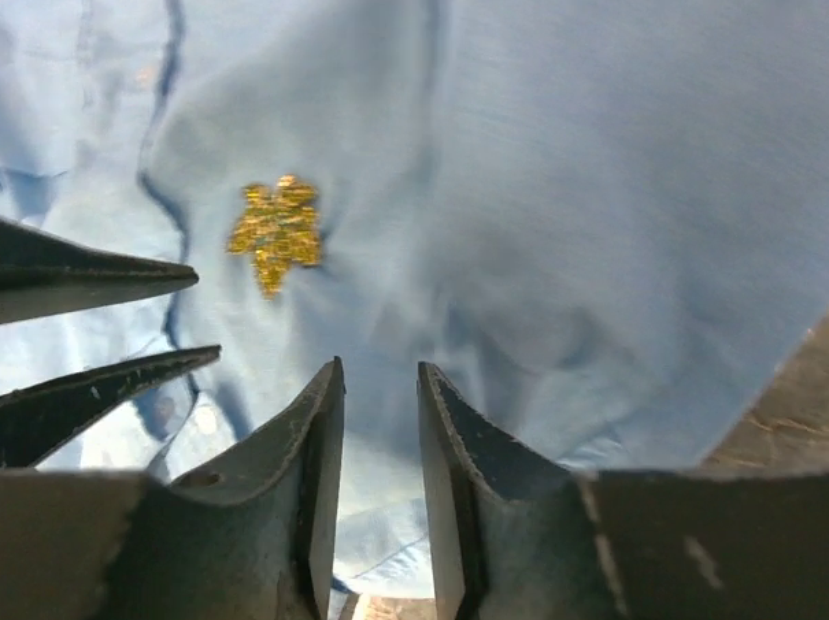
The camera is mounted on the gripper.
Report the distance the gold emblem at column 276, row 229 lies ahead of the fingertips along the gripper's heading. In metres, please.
0.07
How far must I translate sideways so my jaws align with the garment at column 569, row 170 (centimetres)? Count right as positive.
+4
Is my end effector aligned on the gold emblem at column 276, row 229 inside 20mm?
no
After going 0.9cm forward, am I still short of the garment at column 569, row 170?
yes
